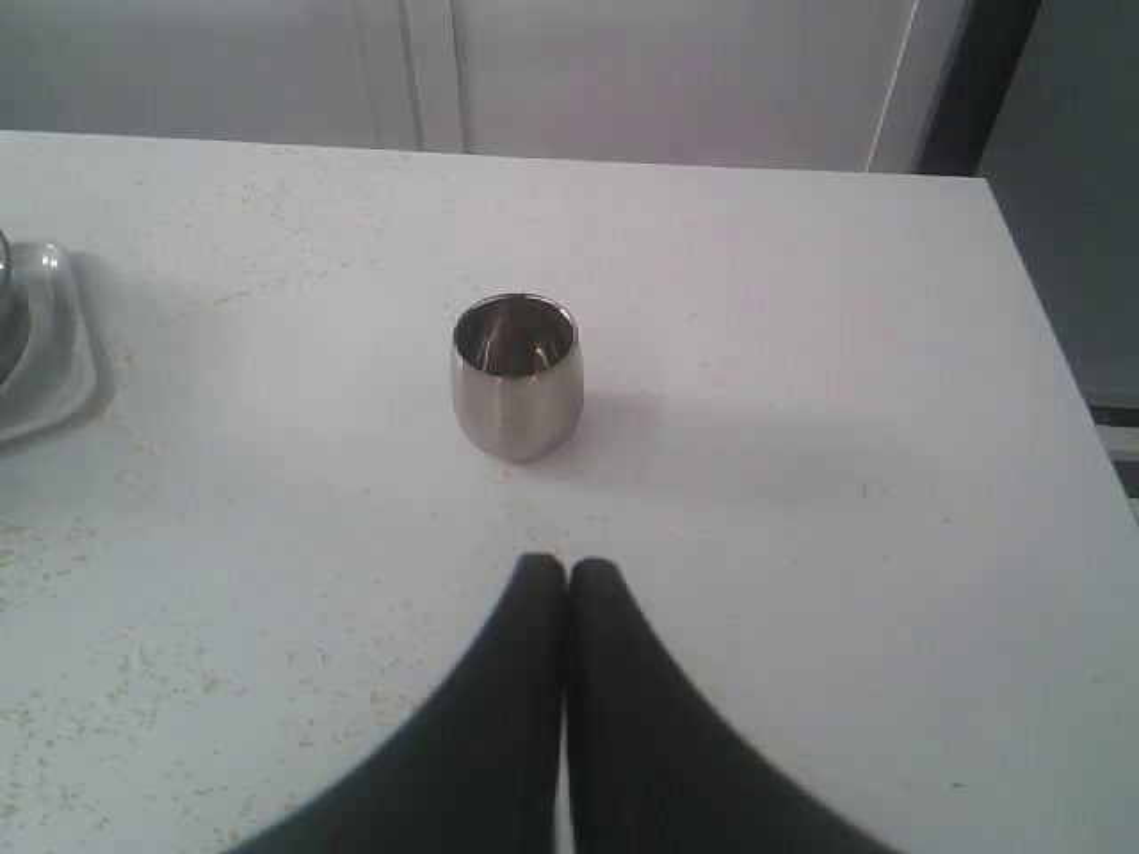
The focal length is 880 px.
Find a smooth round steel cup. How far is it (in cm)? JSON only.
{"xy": [516, 360], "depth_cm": 50.4}
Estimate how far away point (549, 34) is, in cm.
105.7
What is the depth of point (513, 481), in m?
0.492
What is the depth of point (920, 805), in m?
0.371
